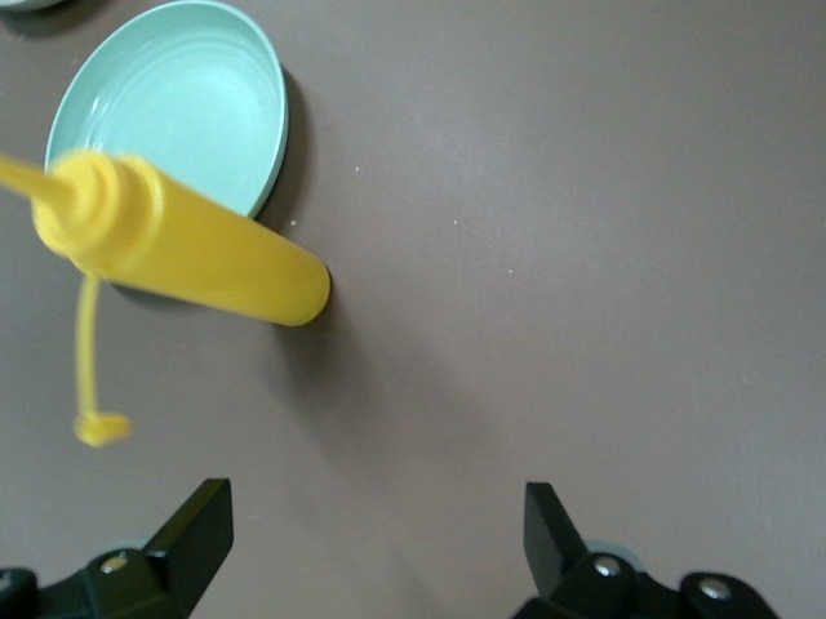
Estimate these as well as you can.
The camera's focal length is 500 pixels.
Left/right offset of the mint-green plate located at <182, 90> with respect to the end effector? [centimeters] left 15.6 cm
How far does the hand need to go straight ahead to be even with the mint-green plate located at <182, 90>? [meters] approx. 0.221 m
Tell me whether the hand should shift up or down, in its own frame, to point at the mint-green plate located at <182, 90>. up
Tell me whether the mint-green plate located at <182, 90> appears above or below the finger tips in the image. above
